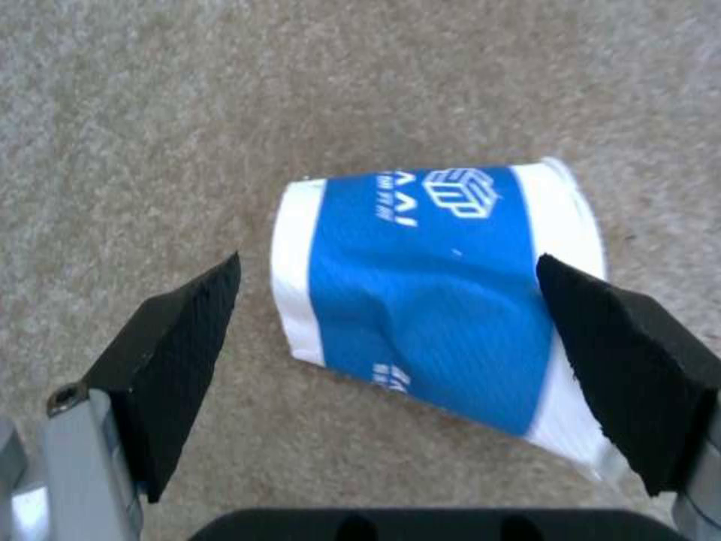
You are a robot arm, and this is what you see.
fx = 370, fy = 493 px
Say the depth of the crushed blue-and-white paper cup at 443,289. [mm] No need to be exact. Number only. 138
Point 342,386 is how far from the camera in mm? No need to be exact. Number only. 194
depth from camera for point 438,78
[mm] No need to be exact. Number only. 222
How far off is point 392,217 from whoever took this picture in mm? No need to be exact. Number only. 149
please estimate depth for point 263,82
[mm] No need to be exact. Number only. 224
